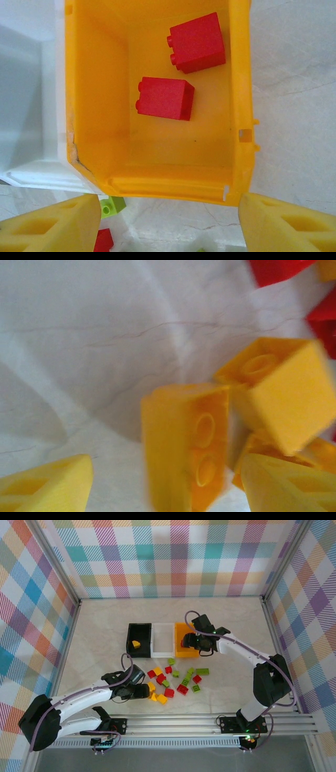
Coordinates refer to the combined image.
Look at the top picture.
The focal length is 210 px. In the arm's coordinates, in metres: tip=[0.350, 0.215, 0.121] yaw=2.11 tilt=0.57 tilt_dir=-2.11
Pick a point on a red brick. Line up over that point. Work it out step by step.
Red brick: at (103, 240)
Where the gripper would land: (194, 175)
Gap right in the image: about -0.101 m
Gap up in the image: about -0.079 m
Image right, in the arm's axes = (cos(yaw), sin(yaw)) = (cos(2.11), sin(2.11)) = (-0.513, 0.858)
Image up, in the arm's axes = (-sin(yaw), cos(yaw)) = (-0.858, -0.513)
Move = gap right * image right + gap up * image up = -0.101 * (-0.513, 0.858) + (-0.079) * (-0.858, -0.513) = (0.120, -0.046) m
Goal = tip + move = (0.350, 0.215) + (0.120, -0.046) = (0.470, 0.169) m
Length of the move = sqrt(0.120^2 + (-0.046)^2) = 0.129 m
Lined up to begin with (within 0.02 m)? 0.129 >= 0.02, so no
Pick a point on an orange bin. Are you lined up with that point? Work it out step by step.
Orange bin: at (241, 105)
Where the gripper would land: (194, 175)
Gap right in the image: about 0.034 m
Gap up in the image: about 0.046 m
Image right, in the arm's axes = (cos(yaw), sin(yaw)) = (cos(2.11), sin(2.11)) = (-0.513, 0.858)
Image up, in the arm's axes = (-sin(yaw), cos(yaw)) = (-0.858, -0.513)
Move = gap right * image right + gap up * image up = 0.034 * (-0.513, 0.858) + 0.046 * (-0.858, -0.513) = (-0.057, 0.006) m
Goal = tip + move = (0.350, 0.215) + (-0.057, 0.006) = (0.293, 0.221) m
Length of the move = sqrt((-0.057)^2 + 0.006^2) = 0.057 m
Lined up (within 0.02 m)? 0.057 >= 0.02, so no
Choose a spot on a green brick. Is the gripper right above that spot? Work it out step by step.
Green brick: at (112, 205)
Where the gripper would land: (194, 175)
Gap right in the image: about -0.086 m
Gap up in the image: about -0.038 m
Image right, in the arm's axes = (cos(yaw), sin(yaw)) = (cos(2.11), sin(2.11)) = (-0.513, 0.858)
Image up, in the arm's axes = (-sin(yaw), cos(yaw)) = (-0.858, -0.513)
Move = gap right * image right + gap up * image up = -0.086 * (-0.513, 0.858) + (-0.038) * (-0.858, -0.513) = (0.077, -0.054) m
Goal = tip + move = (0.350, 0.215) + (0.077, -0.054) = (0.427, 0.161) m
Length of the move = sqrt(0.077^2 + (-0.054)^2) = 0.094 m
Lined up (within 0.02 m)? 0.094 >= 0.02, so no
